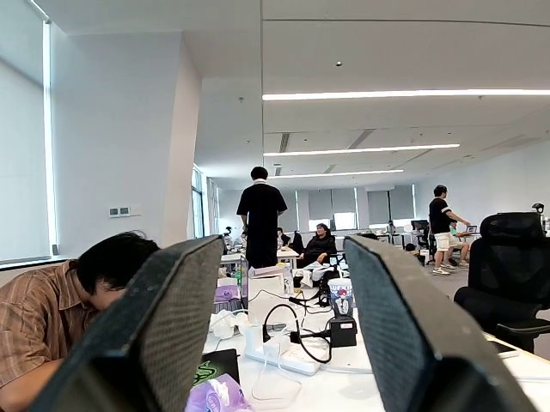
[request] Could you tell me how far apart the surface at (259,338) and the surface at (380,298) really are (cm)?
[reply] Approximately 73.0 cm
[request] How far apart, point to point, are the surface at (534,268) and the surface at (192,339) (cm)?
[reply] Approximately 165.2 cm
[request] I need the actual distance from the surface at (59,305) to the surface at (180,251), not the on-screen one. Measure in cm.
[reply] Approximately 95.4 cm
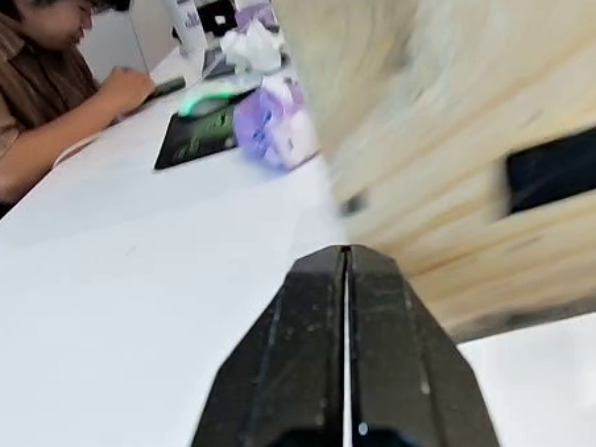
[request] Could you tell me how far apart the surface at (50,83) and the surface at (389,48) really are (cm)?
[reply] Approximately 100.6 cm
[request] How far apart, point to point, are the surface at (297,128) and the surface at (259,340) (cm)?
[reply] Approximately 42.9 cm
[request] I need the actual distance from the surface at (281,148) to the surface at (586,389), not the on-screen one. Measure in cm.
[reply] Approximately 36.0 cm
